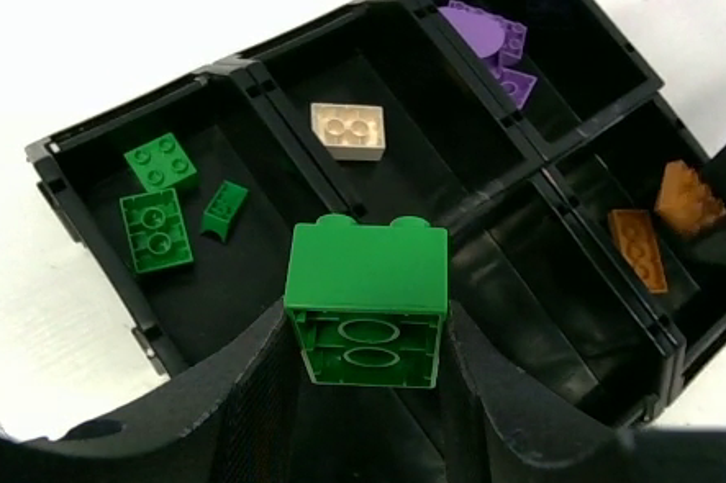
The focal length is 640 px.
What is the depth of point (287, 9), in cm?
47.1
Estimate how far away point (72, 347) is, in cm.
36.2
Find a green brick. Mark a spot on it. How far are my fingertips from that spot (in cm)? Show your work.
Where the fingertips would meet: pixel (370, 309), depth: about 14.9 cm
Green brick: pixel (367, 287), depth: about 12.7 cm
Ahead = object depth - fingertip depth = 12.7 - 14.9 = -2.2 cm
Right of the fingertips: about 0.0 cm
Down from the fingertips: about -0.7 cm
Distance = sqrt(ahead^2 + right^2 + down^2) = sqrt((-2.2)^2 + 0.0^2 + (-0.7)^2) = 2.3 cm
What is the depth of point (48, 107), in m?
0.401
